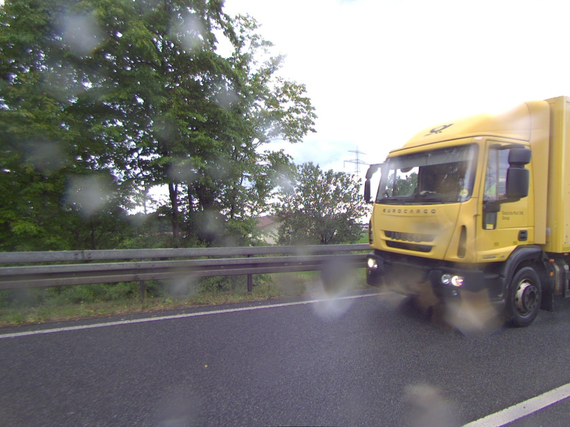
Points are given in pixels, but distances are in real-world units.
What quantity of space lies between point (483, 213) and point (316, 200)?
25.6 metres

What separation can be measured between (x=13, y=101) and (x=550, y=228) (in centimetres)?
1026

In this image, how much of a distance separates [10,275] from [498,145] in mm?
7480

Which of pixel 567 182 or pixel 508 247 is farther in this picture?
pixel 567 182

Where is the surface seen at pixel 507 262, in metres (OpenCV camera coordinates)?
(3.29, 0.69, 5.02)

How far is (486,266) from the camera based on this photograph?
5.15 metres

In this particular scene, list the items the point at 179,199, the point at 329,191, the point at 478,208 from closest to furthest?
the point at 478,208, the point at 179,199, the point at 329,191

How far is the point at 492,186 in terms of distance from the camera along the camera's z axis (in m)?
6.32

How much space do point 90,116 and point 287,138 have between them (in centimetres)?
590

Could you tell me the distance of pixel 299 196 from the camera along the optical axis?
101 ft

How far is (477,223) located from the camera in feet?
16.9

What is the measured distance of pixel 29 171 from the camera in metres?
7.66

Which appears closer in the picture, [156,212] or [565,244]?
[565,244]

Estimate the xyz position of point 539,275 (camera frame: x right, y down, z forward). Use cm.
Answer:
(386, 90, 513)

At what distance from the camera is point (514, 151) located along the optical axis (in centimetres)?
494

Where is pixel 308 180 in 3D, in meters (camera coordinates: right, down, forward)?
(2.03, -2.72, 29.69)

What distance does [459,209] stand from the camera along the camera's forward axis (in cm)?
544

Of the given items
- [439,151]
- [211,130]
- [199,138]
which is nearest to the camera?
[439,151]

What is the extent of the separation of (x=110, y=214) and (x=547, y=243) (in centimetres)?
1178

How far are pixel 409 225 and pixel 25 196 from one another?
8161mm

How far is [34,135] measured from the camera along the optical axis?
7.21m

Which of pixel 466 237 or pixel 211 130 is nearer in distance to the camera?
pixel 466 237

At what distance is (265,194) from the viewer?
11.6 meters
